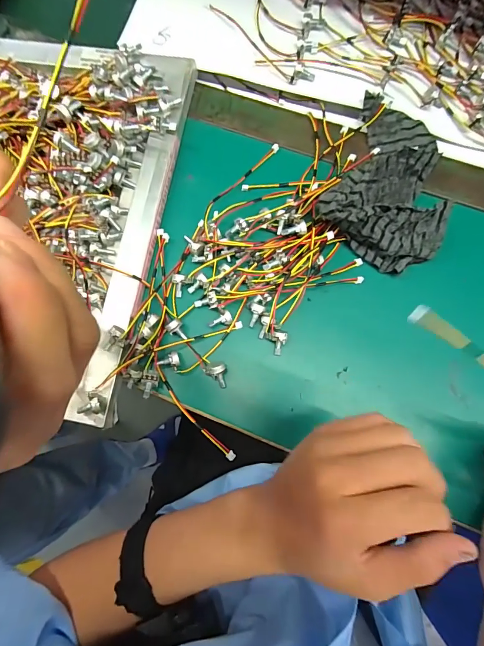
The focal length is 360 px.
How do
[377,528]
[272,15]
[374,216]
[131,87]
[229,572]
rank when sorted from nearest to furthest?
1. [377,528]
2. [229,572]
3. [374,216]
4. [131,87]
5. [272,15]

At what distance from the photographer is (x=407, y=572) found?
19.2cm

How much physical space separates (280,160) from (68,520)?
69.3cm

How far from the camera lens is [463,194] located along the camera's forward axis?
0.383 metres

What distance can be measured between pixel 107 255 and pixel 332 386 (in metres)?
0.270

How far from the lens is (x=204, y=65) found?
0.433 meters

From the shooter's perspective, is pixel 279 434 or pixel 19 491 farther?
pixel 19 491

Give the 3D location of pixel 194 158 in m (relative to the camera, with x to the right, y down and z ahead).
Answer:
(-0.055, -0.190, 0.417)

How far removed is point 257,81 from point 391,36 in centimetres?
15.7

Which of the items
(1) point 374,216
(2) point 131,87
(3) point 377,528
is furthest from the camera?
(2) point 131,87

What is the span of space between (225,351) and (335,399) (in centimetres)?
11.8

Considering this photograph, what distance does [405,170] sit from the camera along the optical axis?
354mm

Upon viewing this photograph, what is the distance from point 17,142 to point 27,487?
20.33 inches

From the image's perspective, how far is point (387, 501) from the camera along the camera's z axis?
186 mm

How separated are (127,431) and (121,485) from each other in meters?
0.175

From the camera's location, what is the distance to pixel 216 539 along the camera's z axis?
0.256m

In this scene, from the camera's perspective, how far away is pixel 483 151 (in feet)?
1.342

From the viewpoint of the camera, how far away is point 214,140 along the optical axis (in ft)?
1.377

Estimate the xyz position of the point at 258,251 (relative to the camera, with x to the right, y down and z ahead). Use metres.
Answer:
(0.017, -0.072, 0.366)

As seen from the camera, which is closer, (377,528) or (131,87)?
(377,528)

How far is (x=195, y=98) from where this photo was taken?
427 mm

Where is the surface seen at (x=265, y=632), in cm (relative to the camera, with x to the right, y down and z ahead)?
(1.6, 21.4, 24.9)

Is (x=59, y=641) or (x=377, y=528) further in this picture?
(x=59, y=641)
